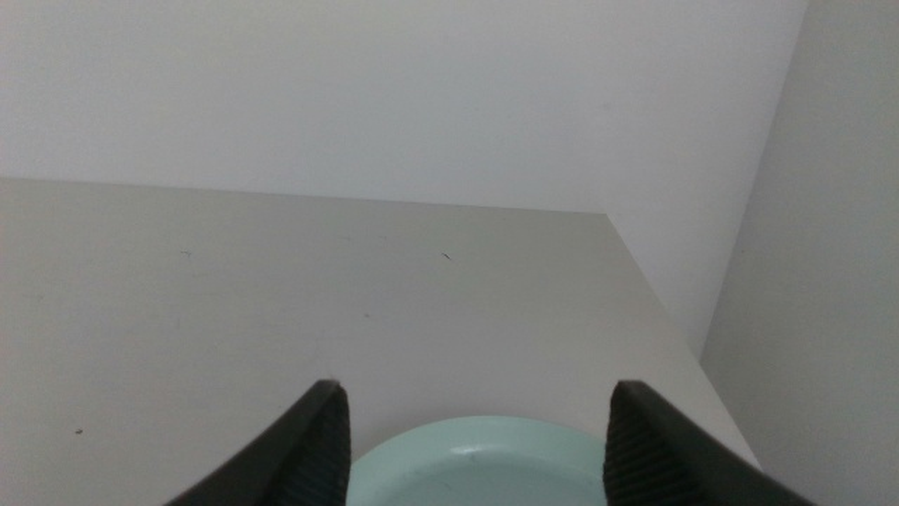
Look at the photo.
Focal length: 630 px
### What is the Euclidean distance from the gripper fingertips to the mint green bowl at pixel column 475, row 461?
225 mm.

